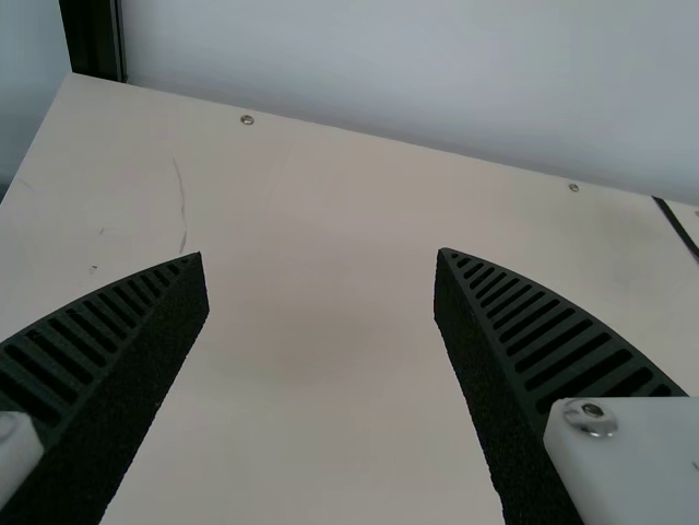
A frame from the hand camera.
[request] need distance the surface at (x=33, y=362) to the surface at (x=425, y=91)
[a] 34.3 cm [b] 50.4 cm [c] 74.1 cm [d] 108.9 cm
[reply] b
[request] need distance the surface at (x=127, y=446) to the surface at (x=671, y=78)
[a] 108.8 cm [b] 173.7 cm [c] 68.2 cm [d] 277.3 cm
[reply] c
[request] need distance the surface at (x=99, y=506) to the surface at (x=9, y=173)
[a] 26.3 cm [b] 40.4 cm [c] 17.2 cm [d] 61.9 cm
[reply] d
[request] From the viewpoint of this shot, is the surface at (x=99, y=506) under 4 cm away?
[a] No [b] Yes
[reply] a
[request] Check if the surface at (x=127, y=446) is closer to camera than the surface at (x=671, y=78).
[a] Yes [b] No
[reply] a
